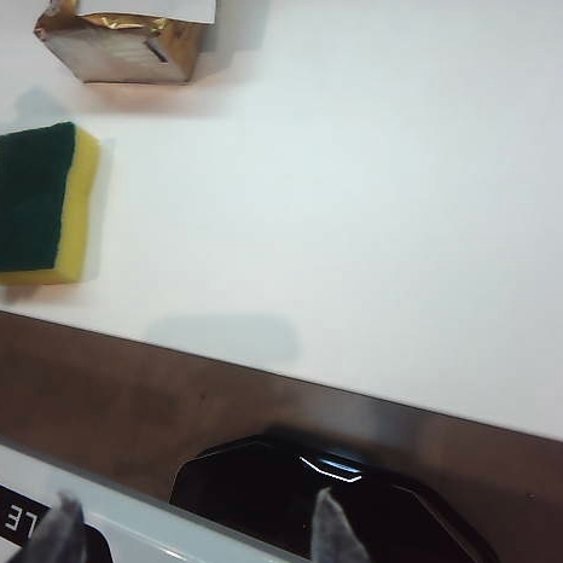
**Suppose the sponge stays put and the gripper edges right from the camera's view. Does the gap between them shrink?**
No.

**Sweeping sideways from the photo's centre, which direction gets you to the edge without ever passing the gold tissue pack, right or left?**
Right.

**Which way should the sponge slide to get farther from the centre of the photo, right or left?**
Left.

